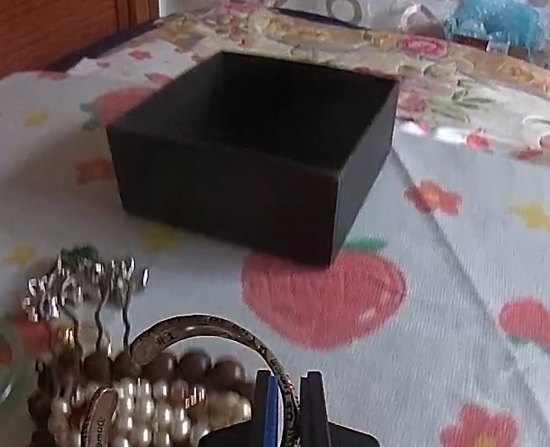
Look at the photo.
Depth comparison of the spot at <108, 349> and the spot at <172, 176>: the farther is the spot at <172, 176>.
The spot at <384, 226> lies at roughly 11.2 in from the camera.
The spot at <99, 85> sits 17.8 in from the camera.
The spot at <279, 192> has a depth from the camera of 9.4 in.
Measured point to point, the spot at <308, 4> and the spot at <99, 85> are 73.3 in apart.
